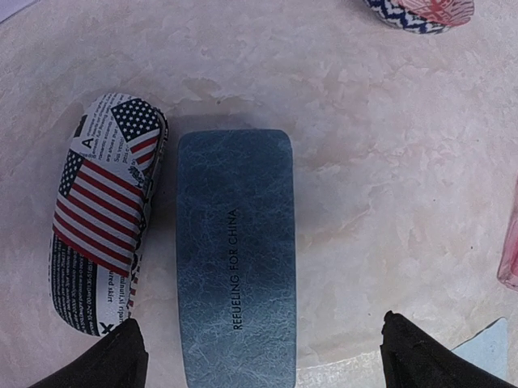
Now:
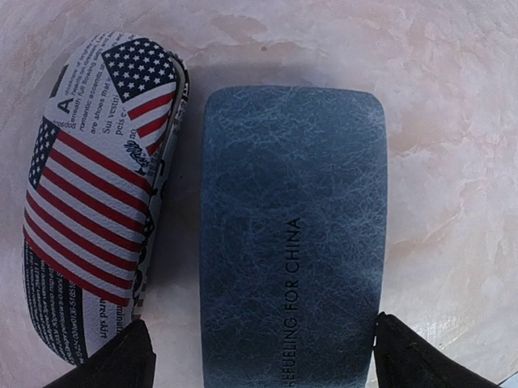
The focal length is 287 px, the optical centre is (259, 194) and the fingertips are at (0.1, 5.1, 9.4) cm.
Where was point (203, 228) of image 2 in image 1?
[178, 218]
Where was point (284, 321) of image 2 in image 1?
[230, 277]
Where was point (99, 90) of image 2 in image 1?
[111, 134]
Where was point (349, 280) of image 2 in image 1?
[270, 249]
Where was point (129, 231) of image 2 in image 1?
[131, 224]
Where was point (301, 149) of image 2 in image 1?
[235, 168]
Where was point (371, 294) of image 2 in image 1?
[287, 258]
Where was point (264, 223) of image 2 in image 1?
[214, 213]
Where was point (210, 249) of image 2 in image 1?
[182, 231]
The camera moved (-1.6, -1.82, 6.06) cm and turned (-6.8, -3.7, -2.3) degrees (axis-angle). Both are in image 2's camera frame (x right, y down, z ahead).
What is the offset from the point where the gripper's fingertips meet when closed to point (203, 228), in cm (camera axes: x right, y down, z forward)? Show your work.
Same point in image 1: (178, 218)
Lens distortion: small
With the camera's turn undone = (178, 218) rotated by (6.8, 3.7, 2.3) degrees = (198, 181)
Disparity in y = 181 − 228 = -47 px
Pixels from centre = 181 − 194 = -13 px
Depth = (focal length × move down − pixels from centre × move ahead) / disparity = (287 × (-1.82) − (-13) × 6.06) / (-47) = (-522.34 − (-78.78)) / (-47) = -443.56 / (-47) = 9.4 cm
Right of the camera = (x − centre x) × depth / focal length = (203 − 259) × 9.4 / 287 = -1.8 cm
Down from the camera = (y − centre y) × depth / focal length = (228 − 194) × 9.4 / 287 = 1.1 cm
From the fingertips = (right, down, depth) − fingertips = (-1.8, 1.1, 9.4) − (0.1, 5.1, 9.4) = (-1.9, -4.0, 0.0) cm
Would the fingertips close on that exact spot? no
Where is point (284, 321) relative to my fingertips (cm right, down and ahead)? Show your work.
Same point in image 1: (230, 277)
Lens distortion: small
With the camera's turn undone = (230, 277) rotated by (6.8, 3.7, 2.3) degrees = (247, 240)
Disparity in y = 240 − 321 = -81 px
Pixels from centre = 240 − 194 = 46 px
Depth = (focal length × move down − pixels from centre × move ahead) / disparity = (287 × (-1.82) − 46 × 6.06) / (-81) = (-522.34 − 278.76) / (-81) = -801.1 / (-81) = 9.9 cm
Right of the camera ≈ 0.9 cm
Down from the camera ≈ 4.7 cm
From the fingertips = (right, down, depth) − fingertips = (0.9, 4.7, 9.9) − (0.1, 5.1, 9.4) = (0.8, -0.4, 0.5) cm
Would the fingertips close on that exact spot? maybe
